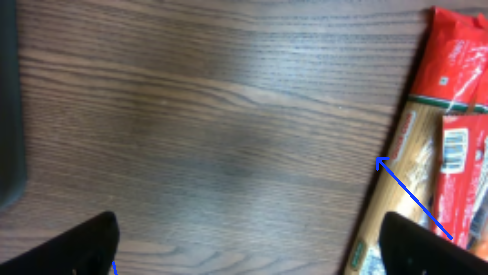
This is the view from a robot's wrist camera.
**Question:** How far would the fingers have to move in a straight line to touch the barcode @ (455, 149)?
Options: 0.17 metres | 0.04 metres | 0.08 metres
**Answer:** 0.17 metres

